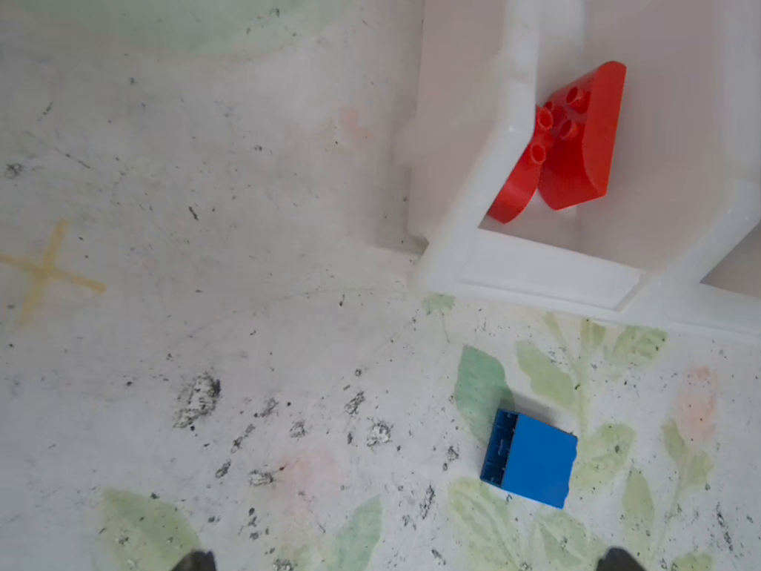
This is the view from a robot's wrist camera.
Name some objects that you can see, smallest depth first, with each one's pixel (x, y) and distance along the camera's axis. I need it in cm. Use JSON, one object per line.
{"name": "blue toy block", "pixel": [529, 457], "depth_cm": 21.5}
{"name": "red plastic block", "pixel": [514, 196], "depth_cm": 21.6}
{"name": "red plastic block", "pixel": [585, 113], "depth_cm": 22.2}

